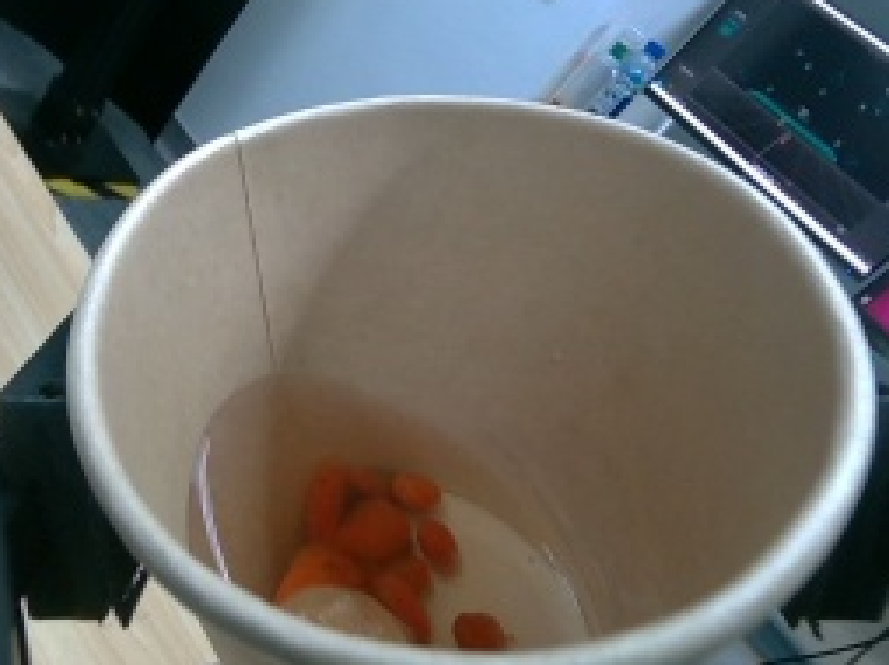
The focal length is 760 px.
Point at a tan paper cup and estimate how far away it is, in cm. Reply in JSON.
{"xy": [474, 260], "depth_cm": 11.5}
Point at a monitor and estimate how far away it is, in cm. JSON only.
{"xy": [810, 106], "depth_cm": 151.8}
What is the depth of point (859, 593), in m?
0.07
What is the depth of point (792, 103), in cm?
153.5
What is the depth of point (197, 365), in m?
0.09
